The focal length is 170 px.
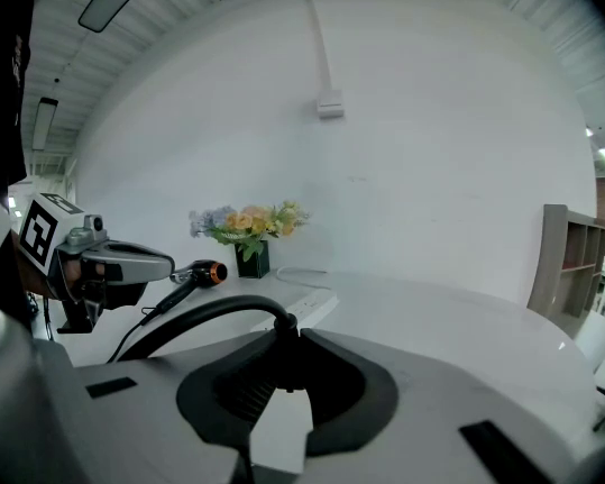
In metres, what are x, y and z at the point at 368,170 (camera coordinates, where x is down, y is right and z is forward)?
(-0.240, 0.225, 0.532)

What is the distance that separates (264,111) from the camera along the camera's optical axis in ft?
1.834

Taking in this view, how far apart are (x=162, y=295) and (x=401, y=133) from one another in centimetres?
96.6

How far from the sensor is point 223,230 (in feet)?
1.333

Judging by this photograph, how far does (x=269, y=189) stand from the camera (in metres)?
0.602

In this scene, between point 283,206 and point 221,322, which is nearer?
point 221,322

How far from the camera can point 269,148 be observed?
57.8 centimetres

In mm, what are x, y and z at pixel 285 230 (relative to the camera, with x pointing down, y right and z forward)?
(-31, -46, 464)

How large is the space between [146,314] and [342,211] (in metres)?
0.663

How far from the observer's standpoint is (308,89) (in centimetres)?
51.6

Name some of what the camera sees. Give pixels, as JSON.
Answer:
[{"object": "black cord", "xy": [222, 304]}, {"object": "dark plug", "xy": [284, 343]}]

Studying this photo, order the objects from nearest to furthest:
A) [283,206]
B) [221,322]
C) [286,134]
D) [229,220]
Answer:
1. [221,322]
2. [229,220]
3. [283,206]
4. [286,134]

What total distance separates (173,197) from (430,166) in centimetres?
110.4

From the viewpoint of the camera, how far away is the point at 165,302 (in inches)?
13.68

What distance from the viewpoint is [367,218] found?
55.7 cm

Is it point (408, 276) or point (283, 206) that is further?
point (408, 276)

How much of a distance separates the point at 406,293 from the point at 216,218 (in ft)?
2.041

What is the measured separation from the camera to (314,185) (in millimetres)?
572
